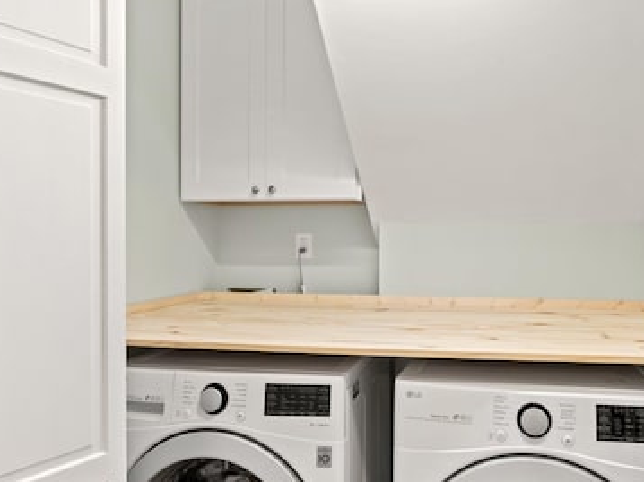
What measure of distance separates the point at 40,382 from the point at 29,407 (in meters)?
0.05

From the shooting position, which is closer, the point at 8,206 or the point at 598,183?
the point at 8,206

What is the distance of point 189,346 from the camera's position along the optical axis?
175 cm

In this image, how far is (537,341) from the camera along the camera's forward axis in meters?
1.67

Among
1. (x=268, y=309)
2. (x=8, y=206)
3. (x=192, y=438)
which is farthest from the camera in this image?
(x=268, y=309)

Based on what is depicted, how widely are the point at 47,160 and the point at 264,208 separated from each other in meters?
1.39

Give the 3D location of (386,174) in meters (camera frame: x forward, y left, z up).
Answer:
(2.38, -0.26, 0.26)

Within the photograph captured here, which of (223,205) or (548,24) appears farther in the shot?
(223,205)

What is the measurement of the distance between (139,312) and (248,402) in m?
0.84

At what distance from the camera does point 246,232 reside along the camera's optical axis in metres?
2.80

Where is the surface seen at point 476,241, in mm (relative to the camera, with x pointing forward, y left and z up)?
(2433, -645, 0)

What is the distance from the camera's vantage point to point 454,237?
246 cm

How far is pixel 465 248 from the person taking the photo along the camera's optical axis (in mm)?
2446

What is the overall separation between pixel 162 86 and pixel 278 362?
1.34m

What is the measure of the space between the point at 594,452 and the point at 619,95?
1229mm

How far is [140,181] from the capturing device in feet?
7.93

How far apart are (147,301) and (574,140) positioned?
173cm

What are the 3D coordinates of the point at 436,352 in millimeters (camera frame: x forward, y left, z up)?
(1562, -307, -295)

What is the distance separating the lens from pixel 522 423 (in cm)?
145

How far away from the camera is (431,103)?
2.17 meters

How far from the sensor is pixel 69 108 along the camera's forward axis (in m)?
1.46

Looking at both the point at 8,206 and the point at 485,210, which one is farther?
the point at 485,210

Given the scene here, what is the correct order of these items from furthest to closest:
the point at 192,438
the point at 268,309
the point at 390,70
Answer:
the point at 268,309, the point at 390,70, the point at 192,438
